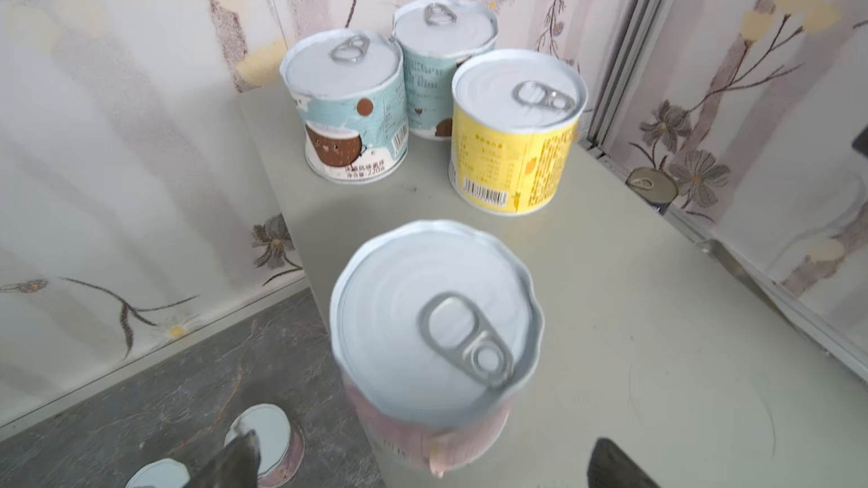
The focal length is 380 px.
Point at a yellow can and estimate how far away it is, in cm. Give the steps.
Position in the image: (520, 92)
Endpoints: (454, 112), (568, 150)
Size in the image = sqrt((568 - 454)^2 + (150 - 112)^2) = 120 px
Real size: about 6.6 cm
Distance = focal length * real size / size in the image = 380 * 6.6 / 120 = 20.9 cm
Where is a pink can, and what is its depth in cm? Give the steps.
Position in the image: (437, 322)
Endpoints: (335, 286), (521, 390)
Size in the image = sqrt((521 - 335)^2 + (390 - 286)^2) = 213 px
Real size: about 7.1 cm
Distance = focal length * real size / size in the image = 380 * 7.1 / 213 = 12.7 cm
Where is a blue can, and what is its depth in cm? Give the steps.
Position in the image: (340, 70)
Endpoints: (298, 109), (405, 102)
Size in the image = sqrt((405 - 298)^2 + (109 - 102)^2) = 107 px
Real size: about 6.5 cm
Distance = focal length * real size / size in the image = 380 * 6.5 / 107 = 23.1 cm
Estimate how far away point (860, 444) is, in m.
0.160
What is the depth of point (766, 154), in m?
0.597
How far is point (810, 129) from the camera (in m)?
0.539
